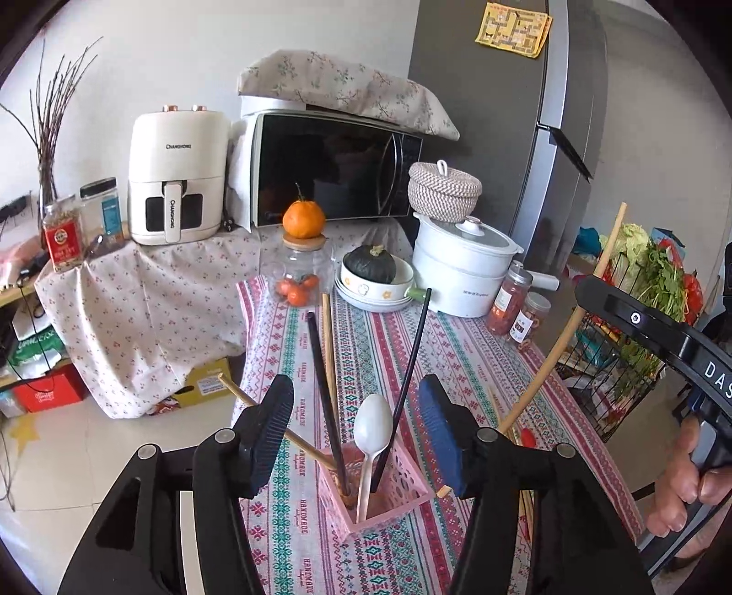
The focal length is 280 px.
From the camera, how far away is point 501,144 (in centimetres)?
64.9

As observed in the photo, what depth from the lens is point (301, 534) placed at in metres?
0.216

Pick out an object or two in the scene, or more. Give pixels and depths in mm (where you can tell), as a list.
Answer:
- pink slotted basket (394, 499): 242 mm
- white pot (462, 266): 523 mm
- glass jar (300, 275)
- white plastic spoon (373, 426): 217 mm
- dark squash (371, 263): 538 mm
- patterned tablecloth (458, 348): 517 mm

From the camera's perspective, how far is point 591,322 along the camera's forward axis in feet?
1.641

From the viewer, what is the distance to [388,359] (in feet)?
1.529

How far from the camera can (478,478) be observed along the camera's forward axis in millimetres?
60

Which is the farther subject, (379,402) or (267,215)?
(267,215)

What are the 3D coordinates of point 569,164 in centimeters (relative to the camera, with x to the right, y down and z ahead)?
(69.6, -47.4, 63.5)

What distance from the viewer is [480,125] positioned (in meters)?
0.677

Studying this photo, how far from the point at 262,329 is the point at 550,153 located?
32.64 inches

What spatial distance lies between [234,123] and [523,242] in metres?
0.833

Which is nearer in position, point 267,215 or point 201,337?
point 267,215

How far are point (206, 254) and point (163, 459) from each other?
0.593 metres

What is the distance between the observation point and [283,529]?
0.713ft

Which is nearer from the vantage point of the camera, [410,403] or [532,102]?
[410,403]

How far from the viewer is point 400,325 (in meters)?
0.553

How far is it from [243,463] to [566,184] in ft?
3.508

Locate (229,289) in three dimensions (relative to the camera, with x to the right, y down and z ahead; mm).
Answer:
(-308, -48, 629)
